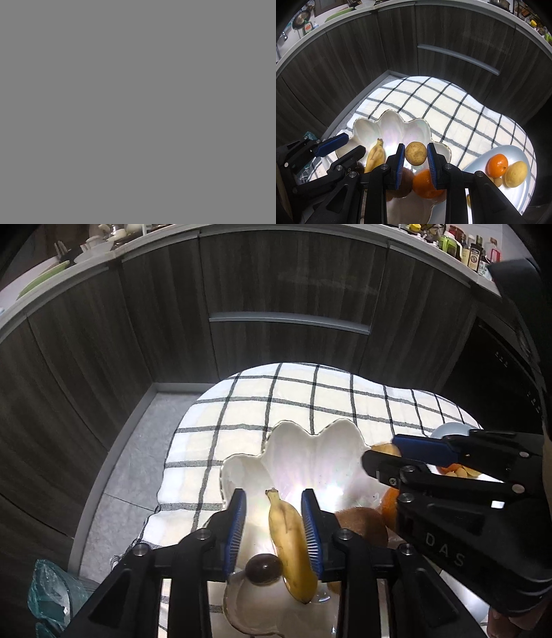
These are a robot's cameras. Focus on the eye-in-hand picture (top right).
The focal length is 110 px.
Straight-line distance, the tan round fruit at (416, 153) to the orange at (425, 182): 44mm.
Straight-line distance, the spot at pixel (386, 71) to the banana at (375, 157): 1082mm.
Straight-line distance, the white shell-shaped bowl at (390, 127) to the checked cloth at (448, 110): 146mm.
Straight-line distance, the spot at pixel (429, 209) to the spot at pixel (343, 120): 1031mm.
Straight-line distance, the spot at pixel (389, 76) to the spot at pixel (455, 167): 1208mm.
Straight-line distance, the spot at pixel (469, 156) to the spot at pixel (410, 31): 799mm.
